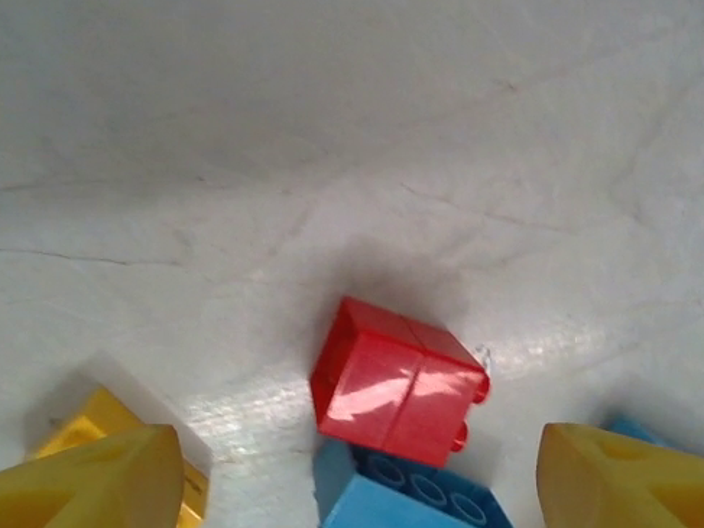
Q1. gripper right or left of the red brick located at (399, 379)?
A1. left

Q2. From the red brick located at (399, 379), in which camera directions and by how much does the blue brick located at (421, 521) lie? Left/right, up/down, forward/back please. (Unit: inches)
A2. right 0.3, down 1.7, forward 0.4

